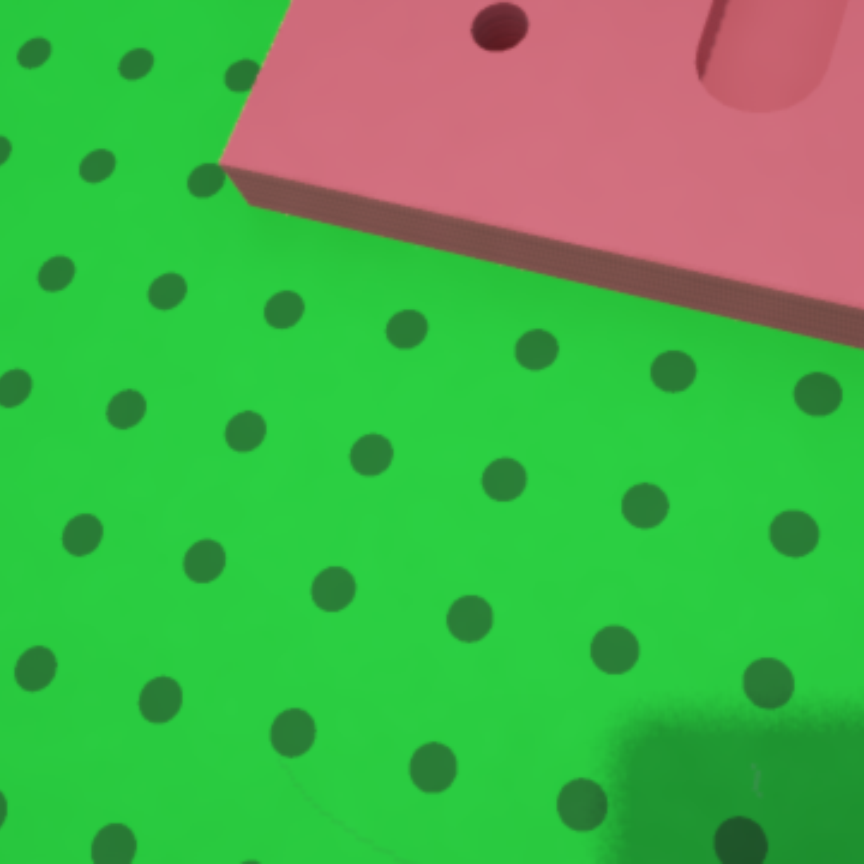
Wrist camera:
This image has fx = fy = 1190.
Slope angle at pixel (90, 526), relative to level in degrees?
0 deg.
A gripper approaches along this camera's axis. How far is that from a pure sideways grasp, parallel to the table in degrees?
67 deg.
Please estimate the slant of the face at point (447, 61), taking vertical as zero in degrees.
90 deg.
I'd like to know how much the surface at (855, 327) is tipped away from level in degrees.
90 deg.
